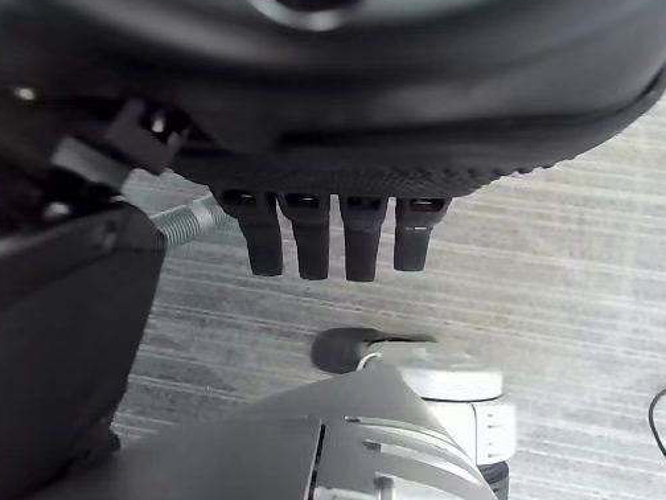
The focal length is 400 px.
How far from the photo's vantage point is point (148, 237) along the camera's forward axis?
69 millimetres

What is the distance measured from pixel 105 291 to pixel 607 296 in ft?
2.162

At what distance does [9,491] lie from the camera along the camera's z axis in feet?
0.210

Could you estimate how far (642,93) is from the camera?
0.207ft

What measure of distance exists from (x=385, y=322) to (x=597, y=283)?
316mm

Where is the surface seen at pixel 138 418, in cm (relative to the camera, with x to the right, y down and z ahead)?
(-29.0, 25.3, 62.3)

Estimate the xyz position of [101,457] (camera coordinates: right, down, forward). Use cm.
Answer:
(-4.3, 3.9, 7.8)

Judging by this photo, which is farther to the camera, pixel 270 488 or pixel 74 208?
pixel 270 488

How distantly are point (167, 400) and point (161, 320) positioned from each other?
0.119m

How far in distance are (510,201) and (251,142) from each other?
1.918 ft

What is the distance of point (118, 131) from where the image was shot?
0.056 m

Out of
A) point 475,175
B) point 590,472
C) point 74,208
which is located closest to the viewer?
point 74,208

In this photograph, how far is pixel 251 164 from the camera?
2.94 inches

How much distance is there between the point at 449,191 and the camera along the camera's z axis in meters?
0.089

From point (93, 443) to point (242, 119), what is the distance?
0.063 meters

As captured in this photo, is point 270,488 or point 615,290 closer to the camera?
point 270,488

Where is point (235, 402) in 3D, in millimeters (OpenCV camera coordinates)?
(-142, 226, 604)

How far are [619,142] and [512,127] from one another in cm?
65.1

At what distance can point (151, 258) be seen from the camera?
0.230 ft

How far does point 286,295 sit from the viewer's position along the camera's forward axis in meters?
0.604

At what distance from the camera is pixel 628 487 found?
0.539 metres

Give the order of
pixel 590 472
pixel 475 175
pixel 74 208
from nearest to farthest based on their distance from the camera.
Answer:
pixel 74 208
pixel 475 175
pixel 590 472

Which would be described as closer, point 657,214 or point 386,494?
point 386,494
